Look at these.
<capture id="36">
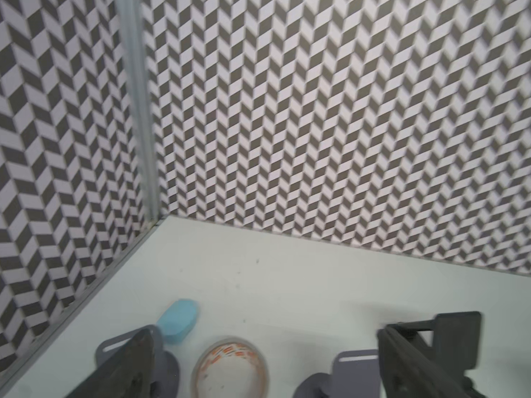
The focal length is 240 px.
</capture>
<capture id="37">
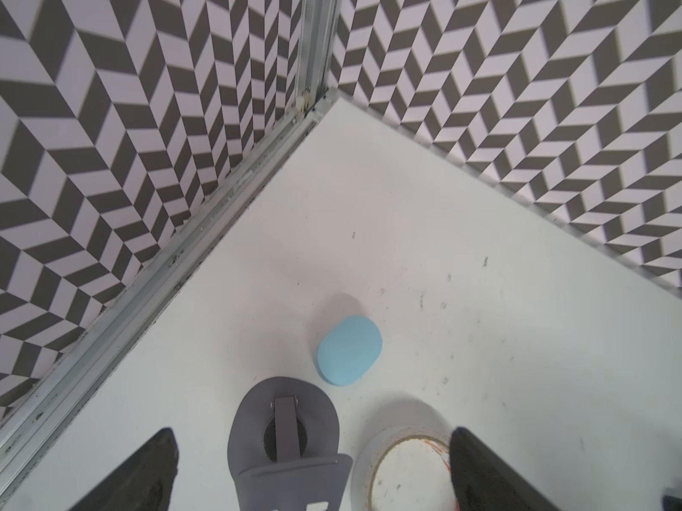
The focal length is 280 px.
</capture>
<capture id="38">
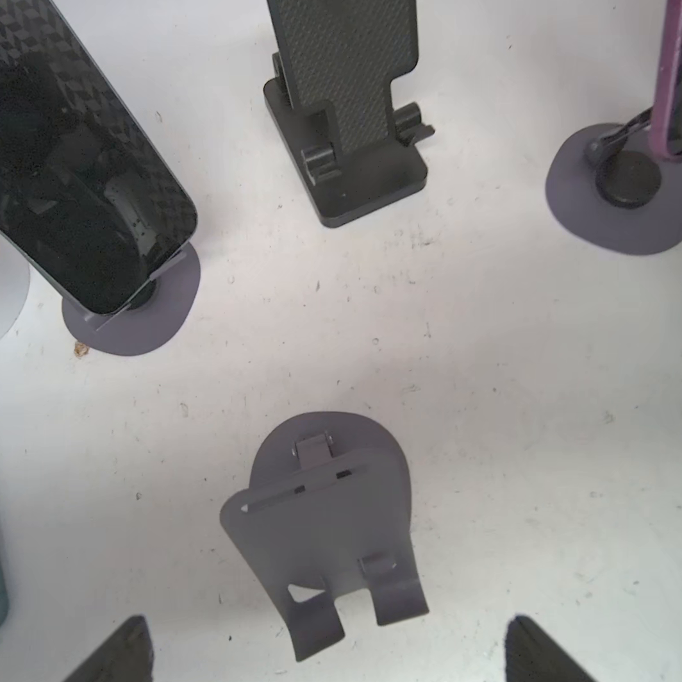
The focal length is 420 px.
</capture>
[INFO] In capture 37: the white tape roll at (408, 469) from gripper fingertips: 18 cm
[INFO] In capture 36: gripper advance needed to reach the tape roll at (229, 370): 13 cm
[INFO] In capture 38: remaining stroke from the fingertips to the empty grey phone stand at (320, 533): 5 cm
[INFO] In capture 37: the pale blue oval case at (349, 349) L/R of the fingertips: right
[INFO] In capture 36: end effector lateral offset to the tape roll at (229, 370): left 4 cm
